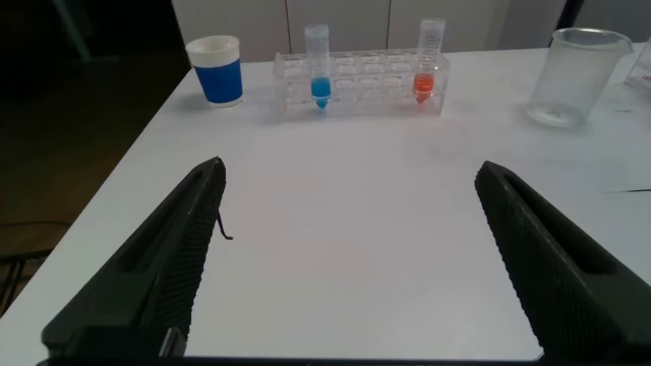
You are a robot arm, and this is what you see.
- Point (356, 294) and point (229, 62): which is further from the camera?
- point (229, 62)
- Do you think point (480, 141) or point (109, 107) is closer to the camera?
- point (480, 141)
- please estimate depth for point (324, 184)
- 37 centimetres
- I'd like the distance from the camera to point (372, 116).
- 48 centimetres
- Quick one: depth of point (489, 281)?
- 27 centimetres
